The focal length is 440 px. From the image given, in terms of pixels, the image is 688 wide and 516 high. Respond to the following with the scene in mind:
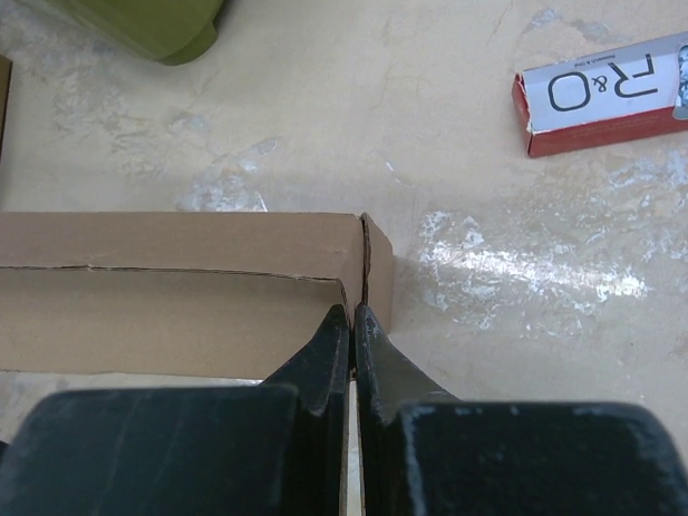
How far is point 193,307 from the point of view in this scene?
0.570ft

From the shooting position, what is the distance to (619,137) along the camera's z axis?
0.955ft

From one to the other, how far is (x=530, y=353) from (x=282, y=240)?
0.742 feet

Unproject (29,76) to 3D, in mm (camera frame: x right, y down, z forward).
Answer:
(-350, -203, 495)

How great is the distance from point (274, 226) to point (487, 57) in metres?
0.266

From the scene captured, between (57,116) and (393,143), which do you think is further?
(57,116)

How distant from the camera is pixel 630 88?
26.5cm

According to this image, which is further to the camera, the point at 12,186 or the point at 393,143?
the point at 12,186

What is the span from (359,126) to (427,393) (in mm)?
352

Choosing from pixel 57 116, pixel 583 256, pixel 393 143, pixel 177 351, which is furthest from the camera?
pixel 57 116

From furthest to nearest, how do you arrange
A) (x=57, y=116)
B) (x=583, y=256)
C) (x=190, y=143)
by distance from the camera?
(x=57, y=116) → (x=190, y=143) → (x=583, y=256)

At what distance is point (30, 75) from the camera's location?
19.49 inches

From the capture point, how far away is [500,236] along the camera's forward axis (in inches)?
12.55

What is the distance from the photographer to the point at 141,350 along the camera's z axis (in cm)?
17.6

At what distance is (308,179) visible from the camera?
0.373 m

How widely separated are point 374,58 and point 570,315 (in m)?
0.256

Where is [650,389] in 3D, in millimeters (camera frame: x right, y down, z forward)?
(201, 86, 277)

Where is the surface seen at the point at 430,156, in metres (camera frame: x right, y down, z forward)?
(0.068, -0.079, 0.342)

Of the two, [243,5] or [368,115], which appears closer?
[368,115]

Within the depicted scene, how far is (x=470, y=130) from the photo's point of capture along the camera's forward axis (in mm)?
335

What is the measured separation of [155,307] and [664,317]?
30.5 cm

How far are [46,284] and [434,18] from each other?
333mm

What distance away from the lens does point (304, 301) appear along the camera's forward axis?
6.52 inches
